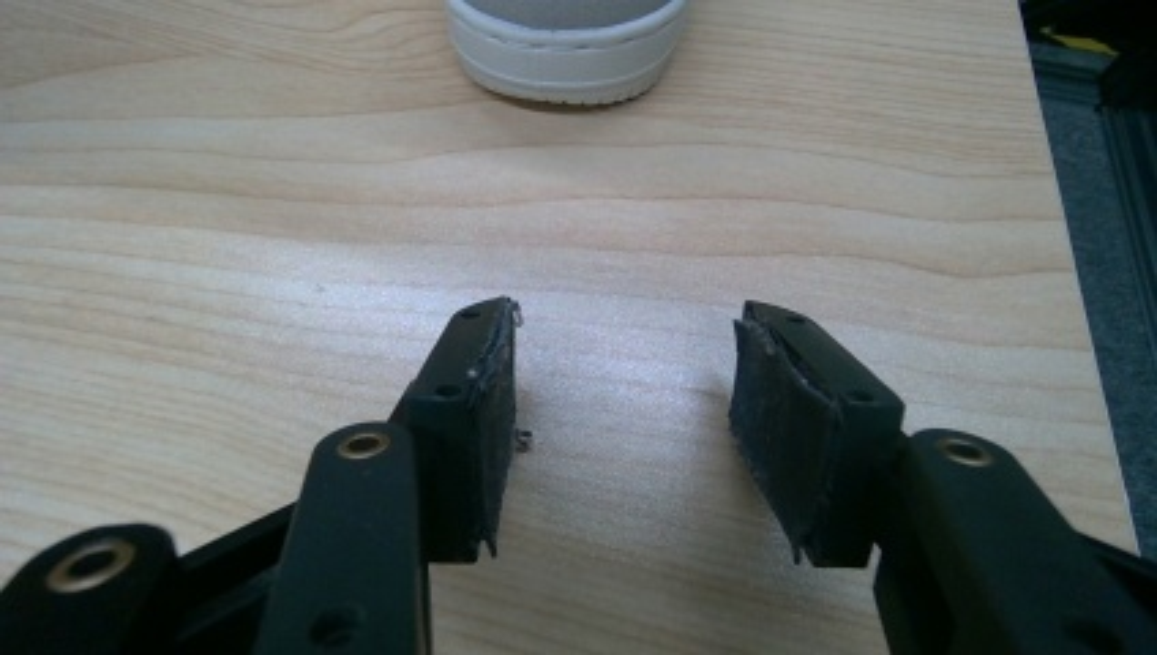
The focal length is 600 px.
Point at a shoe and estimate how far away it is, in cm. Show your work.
Pixel: (552, 50)
Endpoints: (457, 51), (672, 51)
Span in pixels = 672 - 457 = 215 px
Physical span ~ 5.0 cm
Depth = focal length * physical span / span in pixels = 600 * 5.0 / 215 = 14.0 cm
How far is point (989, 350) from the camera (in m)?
0.117
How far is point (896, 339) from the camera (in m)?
0.118
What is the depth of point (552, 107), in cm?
14.6
